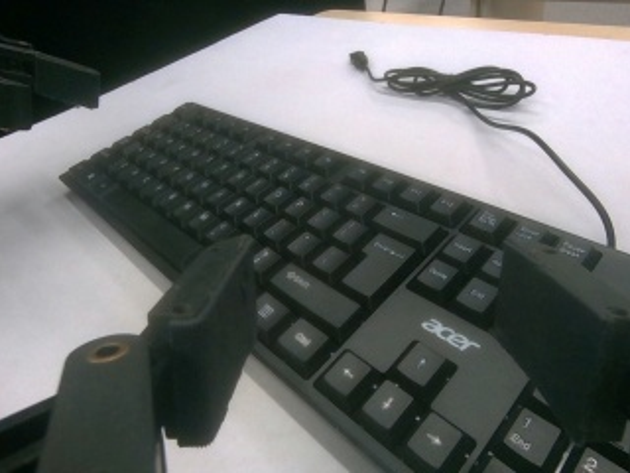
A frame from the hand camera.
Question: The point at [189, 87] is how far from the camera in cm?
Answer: 47.7 centimeters

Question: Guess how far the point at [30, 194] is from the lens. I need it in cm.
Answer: 36.1 centimeters

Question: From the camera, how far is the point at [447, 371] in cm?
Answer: 14.9 centimeters

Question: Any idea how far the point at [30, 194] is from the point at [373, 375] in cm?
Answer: 33.8 centimeters

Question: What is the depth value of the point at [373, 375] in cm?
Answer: 15.4 centimeters

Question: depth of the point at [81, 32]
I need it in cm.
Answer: 53.4 centimeters

